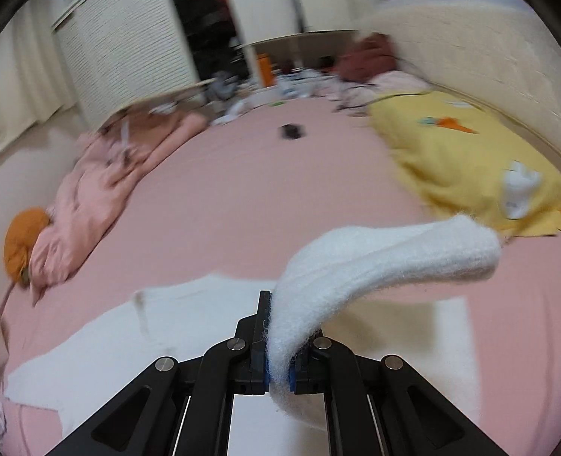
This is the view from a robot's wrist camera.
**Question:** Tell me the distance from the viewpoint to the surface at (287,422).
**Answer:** 15.7 cm

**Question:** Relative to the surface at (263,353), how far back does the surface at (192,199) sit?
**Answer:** 46.8 cm

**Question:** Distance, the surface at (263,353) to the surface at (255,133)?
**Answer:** 82.0 cm

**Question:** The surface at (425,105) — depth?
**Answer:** 42.9 cm

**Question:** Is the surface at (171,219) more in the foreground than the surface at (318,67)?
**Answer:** yes

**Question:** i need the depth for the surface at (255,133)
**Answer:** 79.0 cm

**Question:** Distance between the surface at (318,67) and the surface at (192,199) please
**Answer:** 135.8 cm

